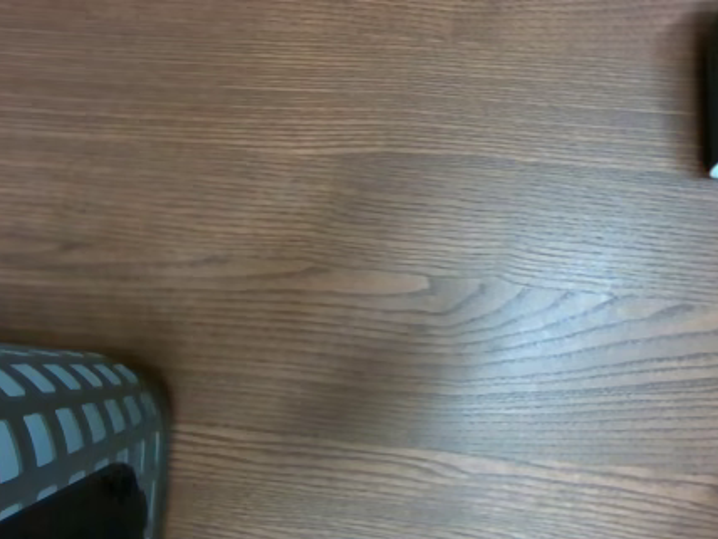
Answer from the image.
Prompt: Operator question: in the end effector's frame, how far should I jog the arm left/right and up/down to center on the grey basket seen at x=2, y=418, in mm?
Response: Left 154 mm and down 57 mm

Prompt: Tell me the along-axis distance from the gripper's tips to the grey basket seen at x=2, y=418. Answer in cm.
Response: 9.4 cm

